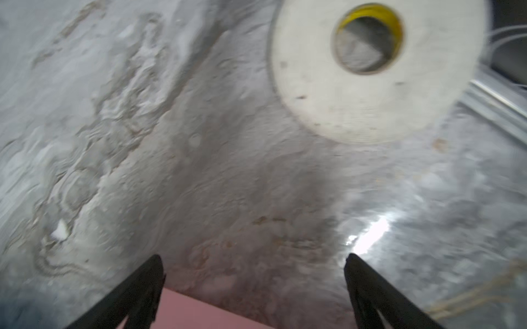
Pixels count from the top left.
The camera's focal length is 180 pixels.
What move in the plane perpendicular to the gripper's axis makes the tool tip face the white tape roll head-on?
61 millimetres to the right; 64 millimetres up

Distance of the white tape roll from the lens?
117 millimetres

